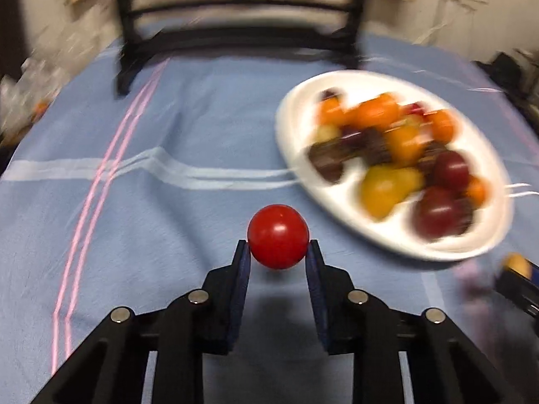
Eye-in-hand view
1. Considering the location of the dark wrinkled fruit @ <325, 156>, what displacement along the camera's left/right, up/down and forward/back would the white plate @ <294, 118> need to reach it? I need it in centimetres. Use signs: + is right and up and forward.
(2.0, -4.1, -4.3)
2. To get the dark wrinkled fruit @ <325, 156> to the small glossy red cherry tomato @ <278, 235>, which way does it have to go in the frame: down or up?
down
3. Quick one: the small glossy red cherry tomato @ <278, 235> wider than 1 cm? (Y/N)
Y
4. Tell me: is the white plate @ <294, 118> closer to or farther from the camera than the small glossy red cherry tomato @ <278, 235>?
farther
